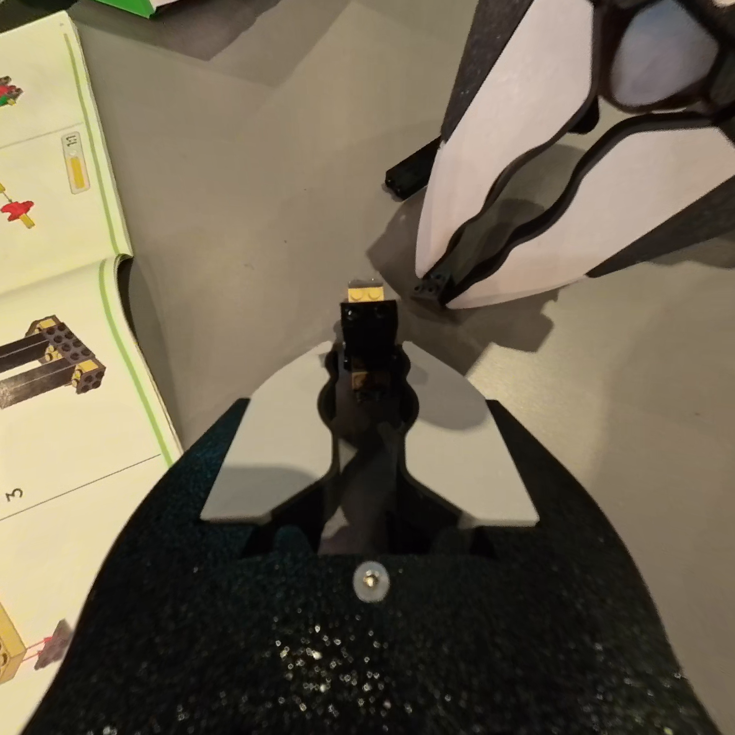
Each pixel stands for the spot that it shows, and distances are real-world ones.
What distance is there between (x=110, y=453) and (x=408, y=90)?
0.26 metres

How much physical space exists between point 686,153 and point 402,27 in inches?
8.95

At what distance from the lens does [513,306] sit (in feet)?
0.50

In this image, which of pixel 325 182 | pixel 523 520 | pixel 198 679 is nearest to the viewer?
pixel 198 679

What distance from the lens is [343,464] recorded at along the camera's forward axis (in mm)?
134

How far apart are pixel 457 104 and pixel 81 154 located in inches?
8.39

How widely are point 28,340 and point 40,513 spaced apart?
0.07 metres

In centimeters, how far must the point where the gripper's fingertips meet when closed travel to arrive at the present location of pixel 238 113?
17.3

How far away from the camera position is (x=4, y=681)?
0.11 m

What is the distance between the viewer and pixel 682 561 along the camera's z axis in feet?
0.40

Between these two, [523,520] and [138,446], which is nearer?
[523,520]

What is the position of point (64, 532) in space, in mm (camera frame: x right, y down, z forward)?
(-123, 67, 125)

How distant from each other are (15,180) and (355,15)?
0.779 ft

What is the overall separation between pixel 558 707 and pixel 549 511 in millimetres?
32

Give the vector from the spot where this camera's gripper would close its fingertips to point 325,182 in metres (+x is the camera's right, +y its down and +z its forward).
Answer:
(-0.024, -0.096, 0.031)

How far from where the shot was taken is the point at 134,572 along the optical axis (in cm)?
5.4

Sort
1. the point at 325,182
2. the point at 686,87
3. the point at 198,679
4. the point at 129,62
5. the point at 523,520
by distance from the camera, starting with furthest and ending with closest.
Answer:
1. the point at 129,62
2. the point at 325,182
3. the point at 686,87
4. the point at 523,520
5. the point at 198,679

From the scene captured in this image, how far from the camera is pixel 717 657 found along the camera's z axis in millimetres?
113

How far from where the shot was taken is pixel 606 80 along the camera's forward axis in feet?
0.30

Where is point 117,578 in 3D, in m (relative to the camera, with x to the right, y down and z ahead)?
(-0.043, 0.036, 0.053)

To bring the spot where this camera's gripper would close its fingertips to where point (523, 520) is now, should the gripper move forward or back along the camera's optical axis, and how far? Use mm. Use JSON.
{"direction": "back", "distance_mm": 81}

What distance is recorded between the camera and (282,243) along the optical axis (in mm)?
164

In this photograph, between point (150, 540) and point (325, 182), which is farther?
point (325, 182)

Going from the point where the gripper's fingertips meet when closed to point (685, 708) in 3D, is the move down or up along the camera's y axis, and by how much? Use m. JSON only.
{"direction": "down", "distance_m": 0.054}

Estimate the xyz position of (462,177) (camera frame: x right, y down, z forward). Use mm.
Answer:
(33, -66, 107)

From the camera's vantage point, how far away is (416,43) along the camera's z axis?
20.5cm
